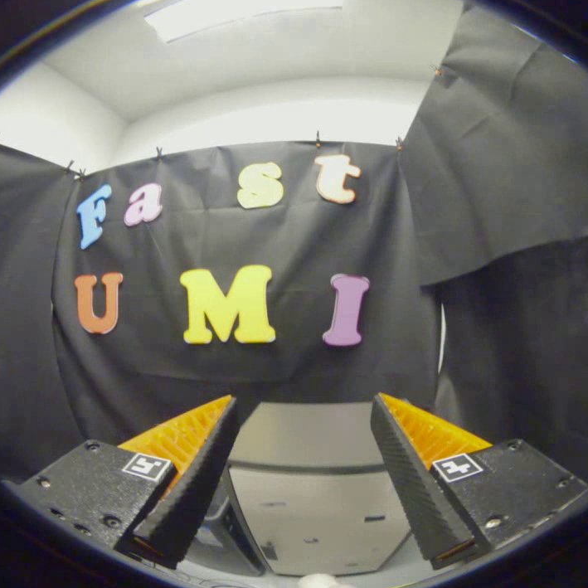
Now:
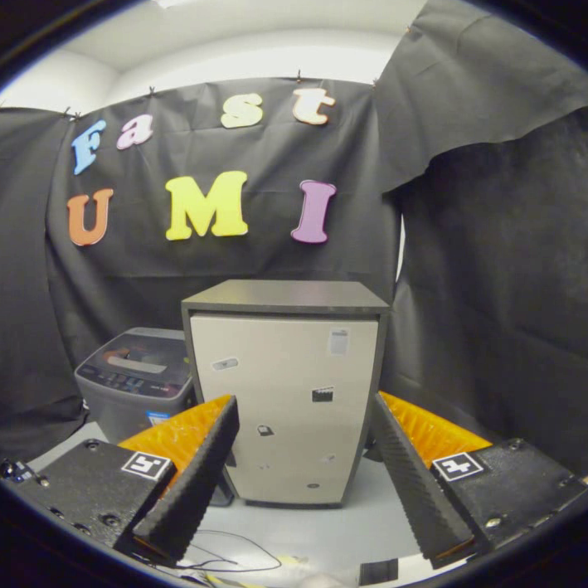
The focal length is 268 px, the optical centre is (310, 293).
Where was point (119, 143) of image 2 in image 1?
[126, 218]
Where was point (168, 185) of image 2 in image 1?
[183, 278]
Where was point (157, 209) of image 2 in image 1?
[172, 305]
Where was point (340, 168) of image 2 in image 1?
[372, 256]
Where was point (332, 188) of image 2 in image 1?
[366, 282]
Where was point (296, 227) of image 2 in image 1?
[328, 330]
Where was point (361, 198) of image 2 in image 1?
[396, 291]
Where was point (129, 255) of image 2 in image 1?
[145, 351]
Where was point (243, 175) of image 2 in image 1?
[267, 271]
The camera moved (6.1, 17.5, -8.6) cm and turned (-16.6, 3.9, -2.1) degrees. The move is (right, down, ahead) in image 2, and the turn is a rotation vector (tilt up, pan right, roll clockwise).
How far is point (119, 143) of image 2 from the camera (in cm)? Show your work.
Same point in image 1: (126, 218)
Lens distortion: too large to triangulate
Depth ≈ 83.2 cm
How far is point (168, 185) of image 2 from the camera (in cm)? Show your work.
Same point in image 1: (183, 278)
Lens distortion: too large to triangulate
Depth ≈ 93.7 cm
